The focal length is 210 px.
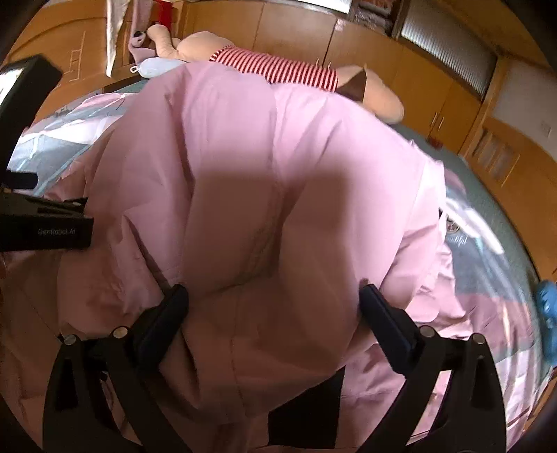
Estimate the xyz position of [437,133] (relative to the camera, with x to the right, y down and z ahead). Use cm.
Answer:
(102.4, -59.2, 97.2)

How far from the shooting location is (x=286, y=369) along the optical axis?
3.07 inches

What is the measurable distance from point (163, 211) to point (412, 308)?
0.653 ft

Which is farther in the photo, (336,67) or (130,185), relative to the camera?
(336,67)

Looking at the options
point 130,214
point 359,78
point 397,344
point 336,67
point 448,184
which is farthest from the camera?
point 336,67

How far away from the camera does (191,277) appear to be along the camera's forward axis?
103 mm

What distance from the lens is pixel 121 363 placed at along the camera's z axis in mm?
43

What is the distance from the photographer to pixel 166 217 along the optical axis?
107mm

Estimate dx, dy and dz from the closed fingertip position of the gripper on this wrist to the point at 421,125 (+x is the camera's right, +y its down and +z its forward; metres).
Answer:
(0.886, -0.656, 0.841)

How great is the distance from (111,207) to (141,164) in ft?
0.109

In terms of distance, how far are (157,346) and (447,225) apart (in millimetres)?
448

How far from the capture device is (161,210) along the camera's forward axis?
0.107 meters

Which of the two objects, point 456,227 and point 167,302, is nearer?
point 167,302

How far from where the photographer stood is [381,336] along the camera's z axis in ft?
0.252

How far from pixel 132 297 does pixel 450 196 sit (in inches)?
25.61

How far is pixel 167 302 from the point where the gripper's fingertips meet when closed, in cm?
6.8

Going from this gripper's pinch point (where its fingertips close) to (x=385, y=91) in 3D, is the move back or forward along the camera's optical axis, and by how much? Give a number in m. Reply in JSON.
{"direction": "forward", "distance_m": 0.532}

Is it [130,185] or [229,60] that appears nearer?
[130,185]

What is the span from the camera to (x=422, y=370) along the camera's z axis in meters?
0.042

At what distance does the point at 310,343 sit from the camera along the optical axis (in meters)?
0.084

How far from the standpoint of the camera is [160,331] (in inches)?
2.78

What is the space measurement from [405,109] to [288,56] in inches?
28.56

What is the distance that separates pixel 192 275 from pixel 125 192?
0.222 feet

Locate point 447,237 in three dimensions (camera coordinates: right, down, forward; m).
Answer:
(0.306, 0.019, 0.291)

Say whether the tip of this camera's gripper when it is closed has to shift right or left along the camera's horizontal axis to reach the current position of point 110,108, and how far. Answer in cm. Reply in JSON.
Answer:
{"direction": "left", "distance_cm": 47.4}

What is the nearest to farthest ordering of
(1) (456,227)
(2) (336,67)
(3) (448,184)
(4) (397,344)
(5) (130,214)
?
(4) (397,344) → (5) (130,214) → (1) (456,227) → (3) (448,184) → (2) (336,67)

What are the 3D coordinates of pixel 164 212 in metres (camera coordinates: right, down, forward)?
(-0.063, -0.008, 0.107)
